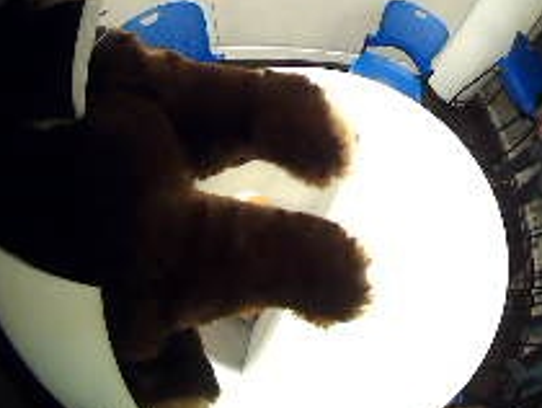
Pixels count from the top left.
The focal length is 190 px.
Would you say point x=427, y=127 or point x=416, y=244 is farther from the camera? point x=427, y=127
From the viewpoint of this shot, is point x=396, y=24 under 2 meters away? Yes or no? yes
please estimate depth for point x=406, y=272 0.340 meters
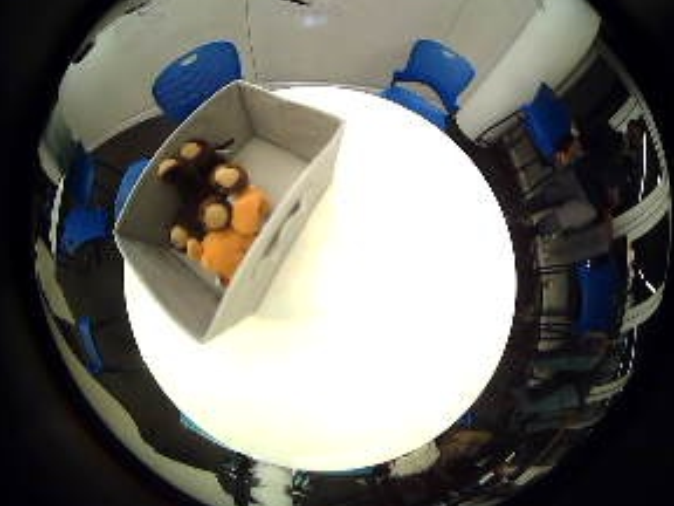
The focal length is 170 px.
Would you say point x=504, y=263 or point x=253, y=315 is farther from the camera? point x=504, y=263
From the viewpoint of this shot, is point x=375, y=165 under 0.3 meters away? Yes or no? no
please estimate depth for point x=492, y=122 1.011 meters
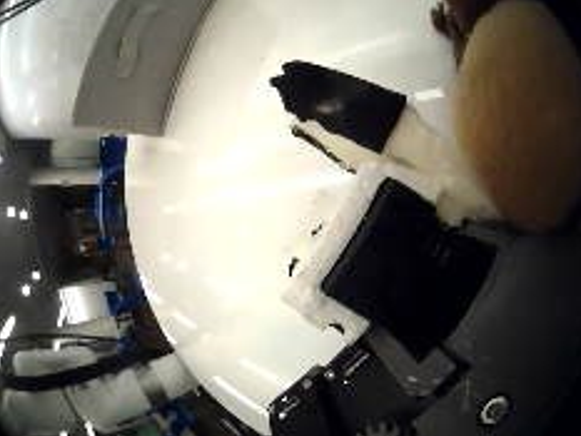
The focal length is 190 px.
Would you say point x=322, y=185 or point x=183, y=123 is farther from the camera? point x=183, y=123
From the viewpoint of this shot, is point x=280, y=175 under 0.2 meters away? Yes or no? yes
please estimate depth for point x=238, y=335 0.174 meters
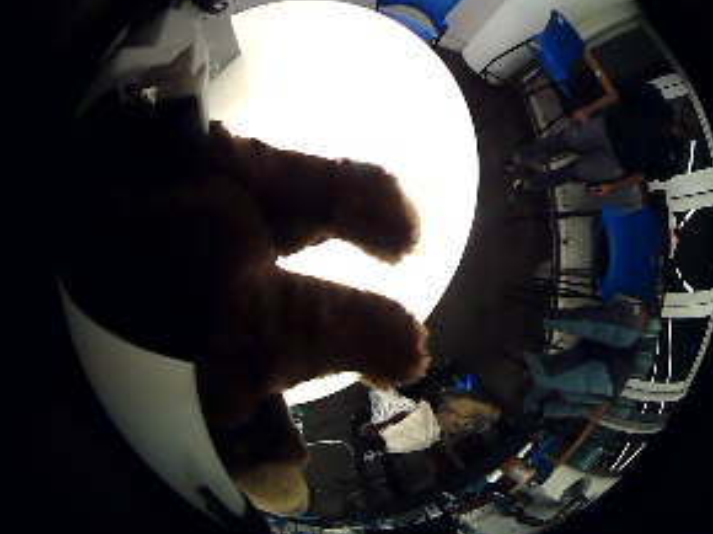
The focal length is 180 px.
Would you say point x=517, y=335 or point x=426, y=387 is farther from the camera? point x=517, y=335
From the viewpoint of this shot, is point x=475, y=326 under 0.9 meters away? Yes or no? no
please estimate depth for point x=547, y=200 1.203 meters
